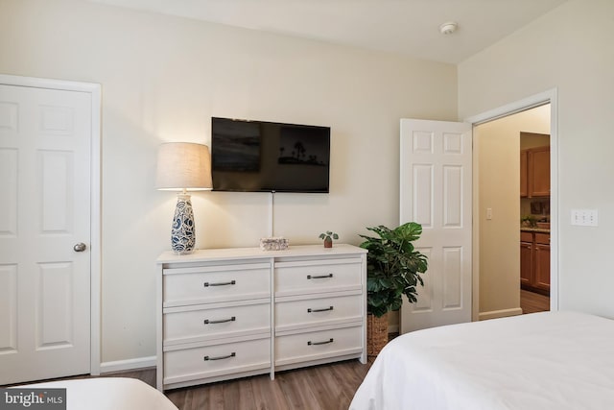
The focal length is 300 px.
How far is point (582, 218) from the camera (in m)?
2.035
